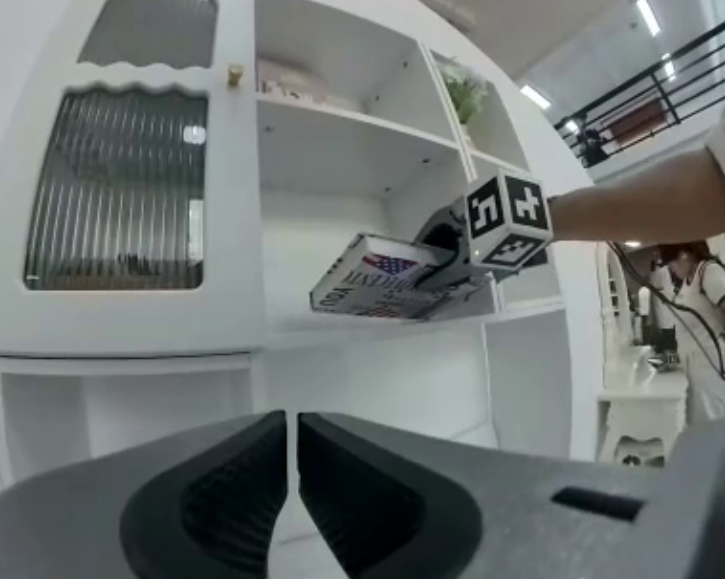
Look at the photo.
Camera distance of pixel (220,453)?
68mm.
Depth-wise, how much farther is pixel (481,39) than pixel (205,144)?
3826mm.
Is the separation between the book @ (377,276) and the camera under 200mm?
No.
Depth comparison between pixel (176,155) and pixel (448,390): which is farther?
Pixel (448,390).
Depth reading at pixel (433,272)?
404mm.
